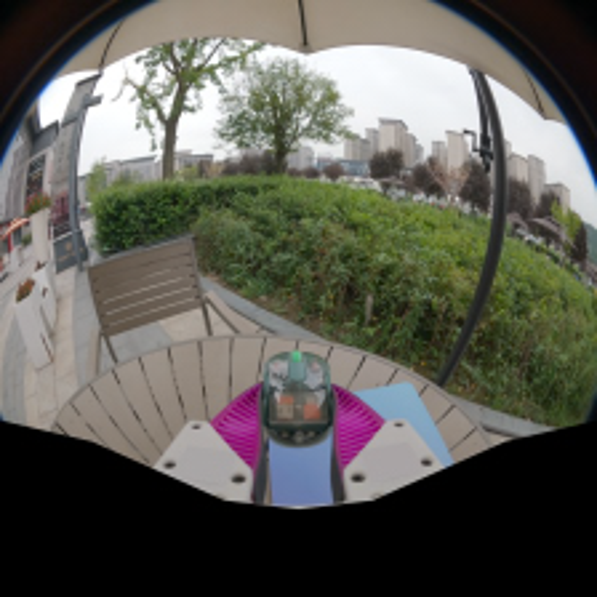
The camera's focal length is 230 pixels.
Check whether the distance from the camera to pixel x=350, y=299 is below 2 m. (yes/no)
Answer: Yes
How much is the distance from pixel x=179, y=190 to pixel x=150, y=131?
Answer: 2.75 m
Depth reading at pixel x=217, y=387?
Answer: 0.36 m
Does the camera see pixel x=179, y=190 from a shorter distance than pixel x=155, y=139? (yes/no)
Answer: Yes
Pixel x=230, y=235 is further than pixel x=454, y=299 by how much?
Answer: 1.06 m
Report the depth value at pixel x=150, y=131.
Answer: 3.29 m
